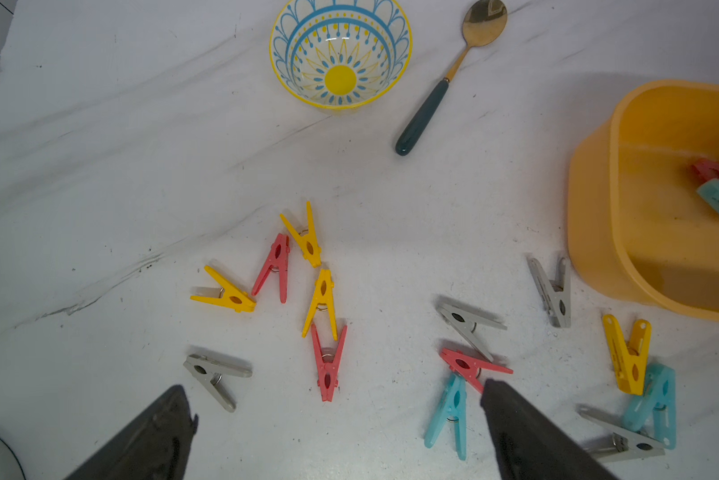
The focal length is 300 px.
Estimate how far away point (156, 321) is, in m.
0.262
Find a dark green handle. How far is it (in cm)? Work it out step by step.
Location: (423, 116)
Edges: (398, 154), (446, 80)
Span in the image = √((446 - 398)² + (154 - 80)²) = 88 px
Physical span ≈ 8.5 cm
Depth = focal length × physical span / span in the image = 300 × 8.5 / 88 = 29.0 cm
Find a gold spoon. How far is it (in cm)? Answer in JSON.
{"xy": [485, 19], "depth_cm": 29.7}
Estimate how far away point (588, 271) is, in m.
0.238
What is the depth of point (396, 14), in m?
0.261
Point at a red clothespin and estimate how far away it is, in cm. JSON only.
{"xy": [277, 259], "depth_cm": 25.9}
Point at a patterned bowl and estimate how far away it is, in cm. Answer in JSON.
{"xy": [339, 38], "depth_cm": 29.5}
